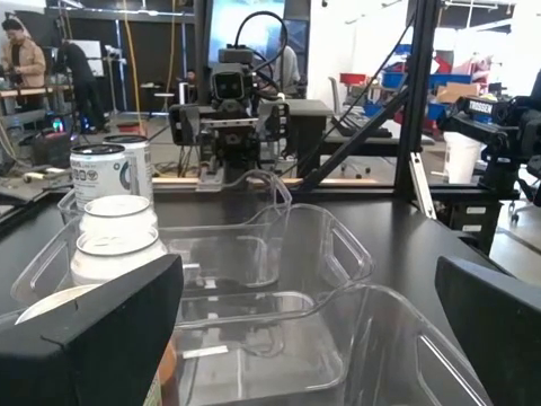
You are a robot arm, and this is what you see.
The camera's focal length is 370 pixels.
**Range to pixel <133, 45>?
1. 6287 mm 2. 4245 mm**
2

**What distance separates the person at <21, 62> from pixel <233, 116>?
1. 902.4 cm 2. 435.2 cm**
2

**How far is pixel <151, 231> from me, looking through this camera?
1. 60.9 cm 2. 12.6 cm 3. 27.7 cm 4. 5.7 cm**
3

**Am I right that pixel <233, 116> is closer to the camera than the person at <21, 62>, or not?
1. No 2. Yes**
2

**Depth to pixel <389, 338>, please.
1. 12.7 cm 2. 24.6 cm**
2

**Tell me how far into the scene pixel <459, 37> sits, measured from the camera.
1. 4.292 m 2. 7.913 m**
1

